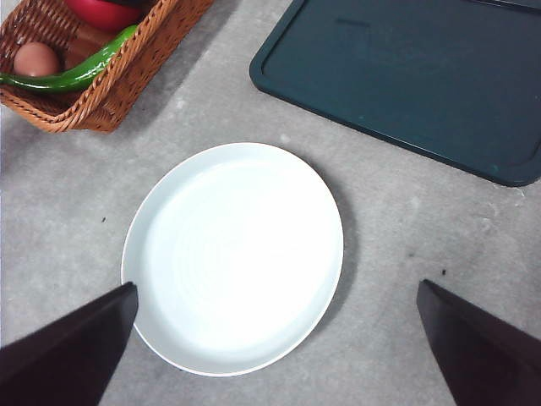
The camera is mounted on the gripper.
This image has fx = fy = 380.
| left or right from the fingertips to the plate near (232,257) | left |
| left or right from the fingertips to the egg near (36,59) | left |
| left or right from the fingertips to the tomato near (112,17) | left |
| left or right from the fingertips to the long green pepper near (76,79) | left |
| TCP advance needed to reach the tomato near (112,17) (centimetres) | 36.0 |
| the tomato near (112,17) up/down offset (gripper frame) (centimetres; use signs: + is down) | -10.9 |
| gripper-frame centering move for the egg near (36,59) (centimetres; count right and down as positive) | (-26.2, -6.6) |
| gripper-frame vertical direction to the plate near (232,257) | down |
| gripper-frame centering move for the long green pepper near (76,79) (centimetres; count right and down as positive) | (-20.9, -4.6) |
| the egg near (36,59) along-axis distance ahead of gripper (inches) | 13.4 |
